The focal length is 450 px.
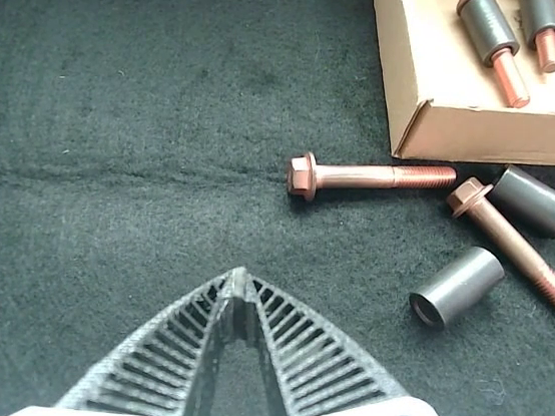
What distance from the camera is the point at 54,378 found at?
0.153 m

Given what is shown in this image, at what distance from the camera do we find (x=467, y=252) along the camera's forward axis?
17.3 centimetres

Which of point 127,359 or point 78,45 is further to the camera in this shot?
point 78,45

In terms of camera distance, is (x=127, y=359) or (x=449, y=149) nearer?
(x=127, y=359)

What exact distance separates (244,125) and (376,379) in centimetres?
14.0

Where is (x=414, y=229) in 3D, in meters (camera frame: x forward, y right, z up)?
(0.189, 0.057, -0.009)

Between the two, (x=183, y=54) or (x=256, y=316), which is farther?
(x=183, y=54)

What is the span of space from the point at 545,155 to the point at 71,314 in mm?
202

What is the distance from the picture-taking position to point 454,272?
0.544 ft

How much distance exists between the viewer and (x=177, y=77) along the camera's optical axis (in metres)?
0.212

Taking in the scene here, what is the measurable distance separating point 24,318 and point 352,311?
0.118 metres

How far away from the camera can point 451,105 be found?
16.8cm

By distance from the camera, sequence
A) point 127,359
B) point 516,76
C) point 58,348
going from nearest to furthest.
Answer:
point 127,359 → point 58,348 → point 516,76

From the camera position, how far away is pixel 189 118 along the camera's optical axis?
0.203m

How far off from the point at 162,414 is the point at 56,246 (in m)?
0.116

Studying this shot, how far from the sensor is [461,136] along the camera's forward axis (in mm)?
185

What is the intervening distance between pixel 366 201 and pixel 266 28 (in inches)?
4.11

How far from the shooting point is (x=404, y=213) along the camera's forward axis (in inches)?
7.54

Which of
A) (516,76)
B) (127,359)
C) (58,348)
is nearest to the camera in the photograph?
(127,359)

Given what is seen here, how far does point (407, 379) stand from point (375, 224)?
0.199 feet

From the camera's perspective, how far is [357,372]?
0.294ft

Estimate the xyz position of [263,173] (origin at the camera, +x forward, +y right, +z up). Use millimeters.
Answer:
(194, -6, 15)

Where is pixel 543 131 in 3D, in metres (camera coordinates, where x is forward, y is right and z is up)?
(0.183, 0.107, 0.031)
